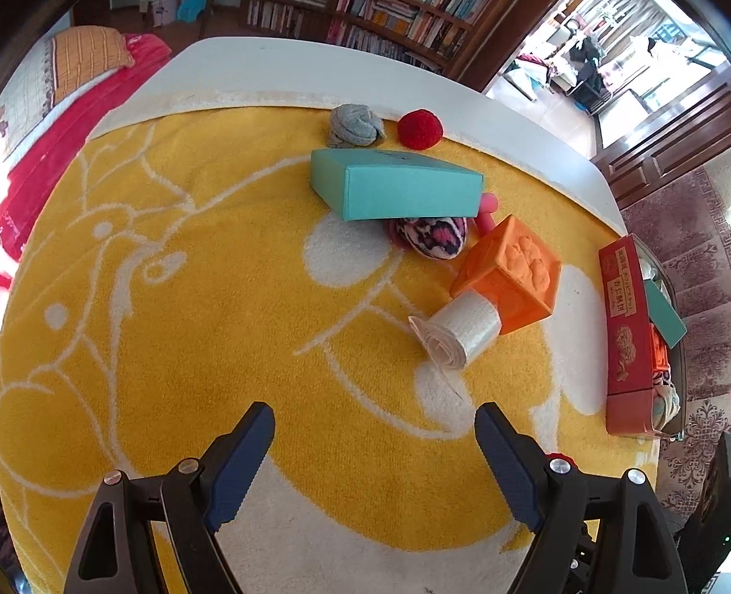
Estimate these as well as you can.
1. In this picture, how far from the camera is pixel <445, 532>? No need to be exact.
14 cm
2. Pixel <461, 141> is it farther from camera than pixel <479, 112>?
nope
3. Tell me the distance between the camera and pixel <330, 455>. No need to be exact.
15 cm
4. Which one's nearer, pixel <266, 297> or pixel <343, 223>?
pixel <266, 297>
5. What's the distance from my viewpoint to pixel <462, 191>? No need to be exact.
16 cm
